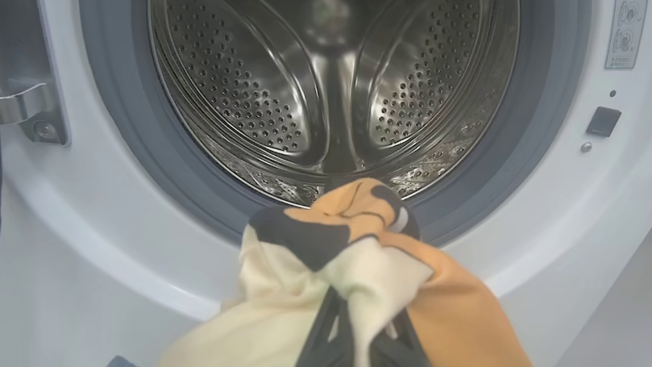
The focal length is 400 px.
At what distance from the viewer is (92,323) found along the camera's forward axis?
1.129 feet

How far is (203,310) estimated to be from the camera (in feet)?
1.159

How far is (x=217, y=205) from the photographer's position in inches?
12.81

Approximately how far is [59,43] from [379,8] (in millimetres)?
428

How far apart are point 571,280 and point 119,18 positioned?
0.418 m

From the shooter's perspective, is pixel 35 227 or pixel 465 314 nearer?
pixel 465 314

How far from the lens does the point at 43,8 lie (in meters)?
0.257

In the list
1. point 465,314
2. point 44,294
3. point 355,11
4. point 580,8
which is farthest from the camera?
point 355,11

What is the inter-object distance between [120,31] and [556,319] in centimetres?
45.0

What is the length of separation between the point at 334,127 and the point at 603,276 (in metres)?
0.440

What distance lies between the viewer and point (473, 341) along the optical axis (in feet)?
0.323

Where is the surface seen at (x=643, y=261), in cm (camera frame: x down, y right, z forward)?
(21.6, 91.3, 101.3)

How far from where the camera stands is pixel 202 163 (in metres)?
0.334

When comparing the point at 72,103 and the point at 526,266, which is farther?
the point at 526,266

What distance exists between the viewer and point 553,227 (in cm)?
34.0

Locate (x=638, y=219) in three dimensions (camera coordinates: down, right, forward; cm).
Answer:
(3.0, 28.3, 32.5)

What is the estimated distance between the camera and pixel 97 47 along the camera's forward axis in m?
0.268

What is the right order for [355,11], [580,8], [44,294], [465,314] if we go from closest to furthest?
[465,314] → [580,8] → [44,294] → [355,11]

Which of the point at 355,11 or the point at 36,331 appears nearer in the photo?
the point at 36,331

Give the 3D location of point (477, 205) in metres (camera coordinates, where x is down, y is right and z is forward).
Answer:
(0.019, 0.131, 0.331)

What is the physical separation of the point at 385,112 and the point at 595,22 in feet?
1.291

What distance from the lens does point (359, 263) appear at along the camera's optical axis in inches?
3.31

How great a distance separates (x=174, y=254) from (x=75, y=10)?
7.03 inches
